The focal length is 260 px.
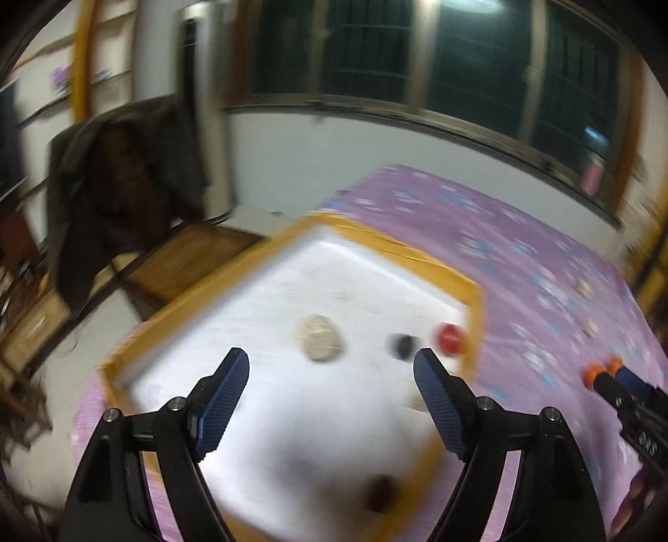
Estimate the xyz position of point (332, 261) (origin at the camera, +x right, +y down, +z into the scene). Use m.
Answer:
(0.001, -0.024, 0.302)

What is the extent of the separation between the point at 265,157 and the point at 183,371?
5.592 ft

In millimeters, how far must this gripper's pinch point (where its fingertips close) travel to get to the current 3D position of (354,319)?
116

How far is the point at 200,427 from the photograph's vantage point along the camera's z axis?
66 millimetres

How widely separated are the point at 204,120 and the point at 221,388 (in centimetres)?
172.2

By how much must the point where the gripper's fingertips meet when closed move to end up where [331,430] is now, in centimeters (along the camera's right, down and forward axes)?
(0.0, 7.4, 3.5)

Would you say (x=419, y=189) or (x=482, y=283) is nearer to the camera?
(x=482, y=283)

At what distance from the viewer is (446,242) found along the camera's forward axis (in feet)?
1.245

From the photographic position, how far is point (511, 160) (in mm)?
909

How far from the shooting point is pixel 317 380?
0.195 meters

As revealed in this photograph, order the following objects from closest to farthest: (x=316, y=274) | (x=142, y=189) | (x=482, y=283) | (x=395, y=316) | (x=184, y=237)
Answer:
(x=395, y=316) → (x=316, y=274) → (x=482, y=283) → (x=142, y=189) → (x=184, y=237)

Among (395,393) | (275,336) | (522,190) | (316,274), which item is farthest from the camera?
(522,190)

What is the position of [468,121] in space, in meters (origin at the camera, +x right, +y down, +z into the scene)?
(0.713, -0.836, 1.007)

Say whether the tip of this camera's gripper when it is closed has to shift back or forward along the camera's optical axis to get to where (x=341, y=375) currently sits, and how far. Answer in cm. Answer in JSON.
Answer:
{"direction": "forward", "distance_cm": 7.1}

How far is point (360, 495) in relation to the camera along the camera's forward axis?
0.129m

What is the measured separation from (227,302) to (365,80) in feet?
5.156

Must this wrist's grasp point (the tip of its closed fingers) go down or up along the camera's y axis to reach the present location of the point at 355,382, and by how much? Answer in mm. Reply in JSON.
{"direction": "down", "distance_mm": 47}

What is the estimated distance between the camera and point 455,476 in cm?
13.8

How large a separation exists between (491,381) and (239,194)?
2.067 meters

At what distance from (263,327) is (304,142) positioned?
4.792 ft

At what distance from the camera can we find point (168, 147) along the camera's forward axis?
2.056 feet

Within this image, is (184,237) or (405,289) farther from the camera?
(184,237)

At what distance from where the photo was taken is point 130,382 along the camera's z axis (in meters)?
0.154

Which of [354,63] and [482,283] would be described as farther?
[354,63]

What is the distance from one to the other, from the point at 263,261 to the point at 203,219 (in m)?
0.784

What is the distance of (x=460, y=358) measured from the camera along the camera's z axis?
0.208 m

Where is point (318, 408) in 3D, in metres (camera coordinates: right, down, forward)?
(-0.010, 0.095, 0.178)
